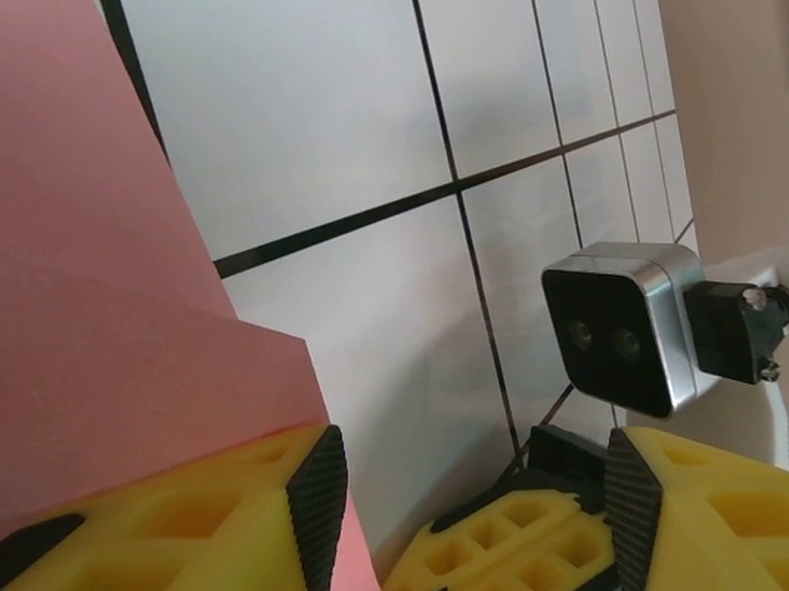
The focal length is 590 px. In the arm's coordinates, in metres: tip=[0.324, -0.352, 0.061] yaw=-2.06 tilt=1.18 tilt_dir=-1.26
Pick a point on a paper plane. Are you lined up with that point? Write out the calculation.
Paper plane: pixel (102, 252)
Spot straight below the gripper: (260, 440)
Offset right in the image ≈ -0.045 m
Offset up in the image ≈ 0.028 m
Image right, in the arm's axes = (cos(yaw), sin(yaw)) = (cos(-2.06), sin(-2.06)) = (-0.470, -0.883)
Image up, in the arm's axes = (-sin(yaw), cos(yaw)) = (0.883, -0.470)
Move = offset right * image right + offset up * image up = -0.045 * (-0.470, -0.883) + 0.028 * (0.883, -0.470) = (0.046, 0.027) m
Target = tip + move = (0.324, -0.352) + (0.046, 0.027) = (0.370, -0.325) m
Length of the move = sqrt(0.046^2 + 0.027^2) = 0.053 m
Lined up (within 0.02 m)? 0.053 >= 0.02, so no
